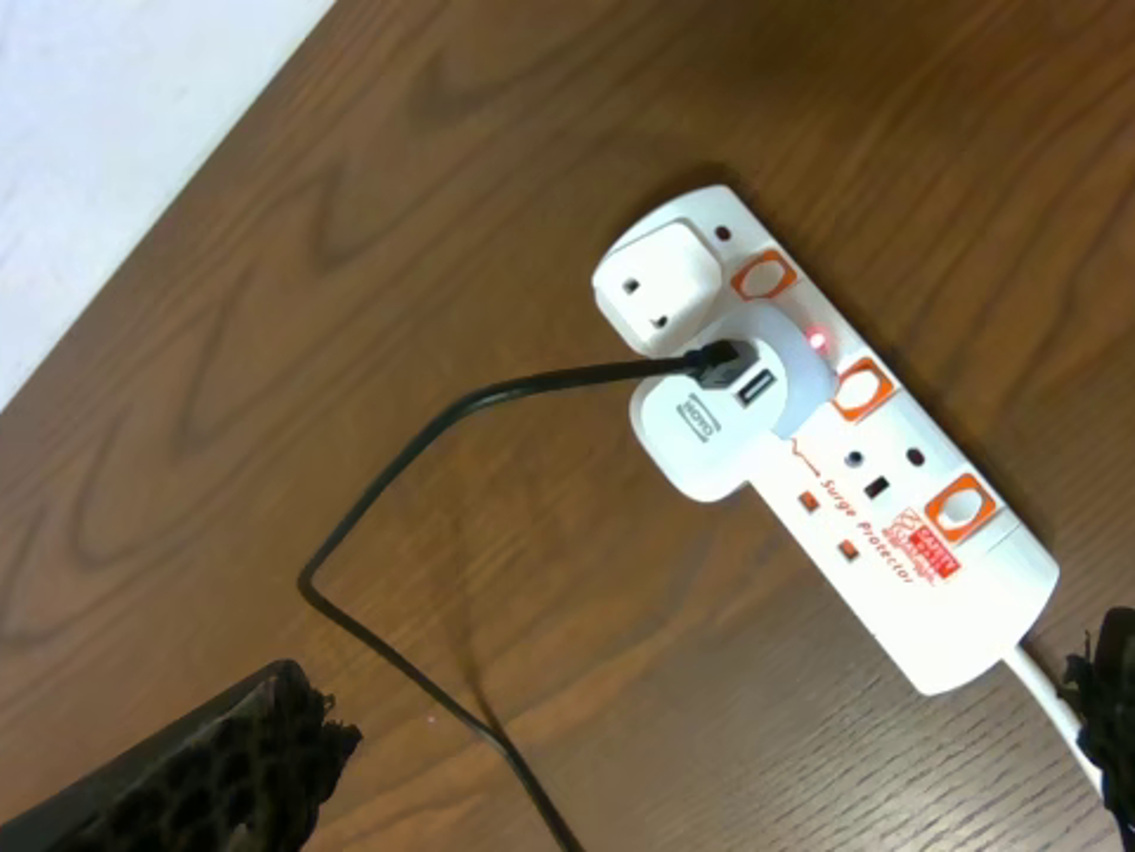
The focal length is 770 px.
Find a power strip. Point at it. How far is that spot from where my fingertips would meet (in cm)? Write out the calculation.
Where the fingertips would meet: at (674, 704), depth ≈ 9.5 cm
Power strip: at (906, 528), depth ≈ 27.3 cm
Forward = object depth − fingertip depth = 27.3 − 9.5 = 17.8 cm
Right of the fingertips ≈ 8.2 cm
Down from the fingertips ≈ 0.3 cm
Total distance = √(forward² + right² + down²) = √(17.8² + 8.2² + 0.3²) = 19.6 cm
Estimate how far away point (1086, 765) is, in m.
0.274
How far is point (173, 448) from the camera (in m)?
0.415
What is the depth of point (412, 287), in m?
0.366
